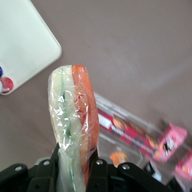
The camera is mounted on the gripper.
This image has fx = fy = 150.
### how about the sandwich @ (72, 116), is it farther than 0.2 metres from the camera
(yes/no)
No.

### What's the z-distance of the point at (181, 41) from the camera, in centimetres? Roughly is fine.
49 centimetres.

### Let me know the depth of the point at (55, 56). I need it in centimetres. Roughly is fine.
49 centimetres.

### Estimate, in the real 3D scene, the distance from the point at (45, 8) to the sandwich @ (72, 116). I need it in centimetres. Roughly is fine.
47 centimetres.

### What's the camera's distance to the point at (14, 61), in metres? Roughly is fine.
0.50 metres.

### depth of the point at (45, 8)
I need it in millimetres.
476 millimetres.

